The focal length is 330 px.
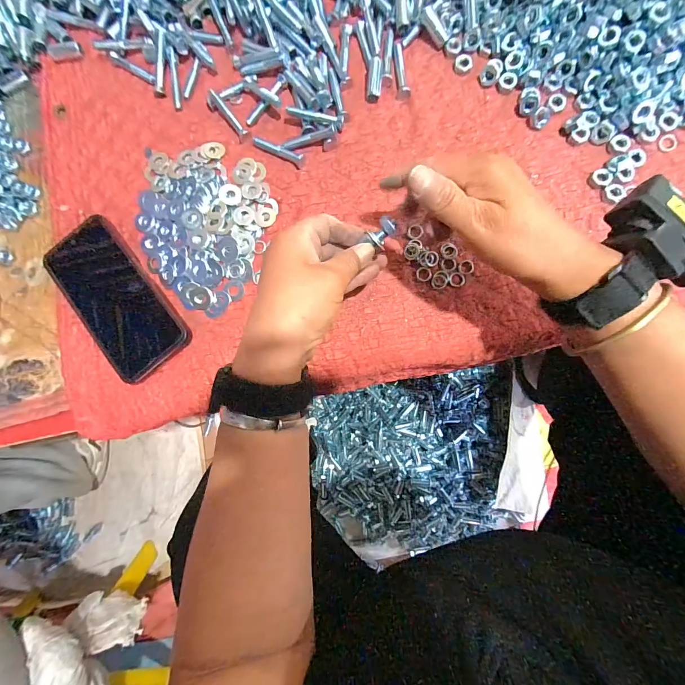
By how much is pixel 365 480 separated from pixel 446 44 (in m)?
0.690

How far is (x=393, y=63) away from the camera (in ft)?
1.111

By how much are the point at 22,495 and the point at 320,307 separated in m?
0.748

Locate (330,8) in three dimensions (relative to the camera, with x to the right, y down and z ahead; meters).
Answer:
(-0.012, -0.346, 0.347)

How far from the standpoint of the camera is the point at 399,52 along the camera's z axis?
1.113 ft

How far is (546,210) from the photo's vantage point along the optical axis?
0.698 ft

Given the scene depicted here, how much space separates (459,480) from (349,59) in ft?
2.227

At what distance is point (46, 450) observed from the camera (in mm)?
639

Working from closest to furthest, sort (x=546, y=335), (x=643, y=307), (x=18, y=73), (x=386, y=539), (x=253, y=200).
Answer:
(x=643, y=307) < (x=546, y=335) < (x=253, y=200) < (x=18, y=73) < (x=386, y=539)

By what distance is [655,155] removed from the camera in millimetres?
308

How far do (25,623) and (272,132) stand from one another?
784 millimetres

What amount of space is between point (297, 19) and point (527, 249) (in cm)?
33.8

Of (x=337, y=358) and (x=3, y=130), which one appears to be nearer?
(x=337, y=358)

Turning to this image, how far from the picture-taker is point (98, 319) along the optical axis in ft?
1.055

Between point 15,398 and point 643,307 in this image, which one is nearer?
point 643,307

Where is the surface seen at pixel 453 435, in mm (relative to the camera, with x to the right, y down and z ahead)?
(219, 184, 661)

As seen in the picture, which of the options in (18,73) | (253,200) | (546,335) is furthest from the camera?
(18,73)

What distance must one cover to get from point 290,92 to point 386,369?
0.300m

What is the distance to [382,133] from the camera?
1.101 feet

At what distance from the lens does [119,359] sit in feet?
1.058

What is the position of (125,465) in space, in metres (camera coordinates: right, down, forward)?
(-0.514, 0.291, 0.794)

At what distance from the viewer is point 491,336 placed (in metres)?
0.312

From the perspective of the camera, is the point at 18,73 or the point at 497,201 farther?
the point at 18,73
